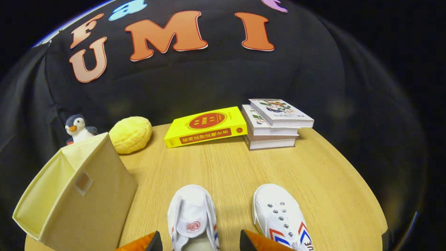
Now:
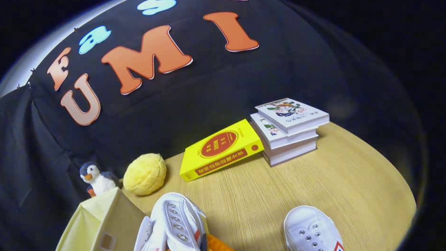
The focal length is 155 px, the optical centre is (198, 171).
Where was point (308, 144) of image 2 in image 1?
[288, 139]
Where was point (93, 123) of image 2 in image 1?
[92, 82]
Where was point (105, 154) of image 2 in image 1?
[91, 113]
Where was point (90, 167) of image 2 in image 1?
[77, 119]
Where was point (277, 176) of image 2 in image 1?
[254, 159]
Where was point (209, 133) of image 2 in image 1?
[200, 111]
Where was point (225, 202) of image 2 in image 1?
[200, 171]
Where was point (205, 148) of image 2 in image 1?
[193, 122]
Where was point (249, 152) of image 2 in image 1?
[233, 133]
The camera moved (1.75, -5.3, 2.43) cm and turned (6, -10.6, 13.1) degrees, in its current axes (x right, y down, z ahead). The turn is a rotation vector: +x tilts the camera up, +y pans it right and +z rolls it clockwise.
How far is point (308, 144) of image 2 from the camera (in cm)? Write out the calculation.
In image 1: (288, 139)
Lens distortion: too large to triangulate
Depth ≈ 33.6 cm
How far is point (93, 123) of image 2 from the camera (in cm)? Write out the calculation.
In image 1: (92, 82)
Lens distortion: too large to triangulate
Depth ≈ 68.4 cm
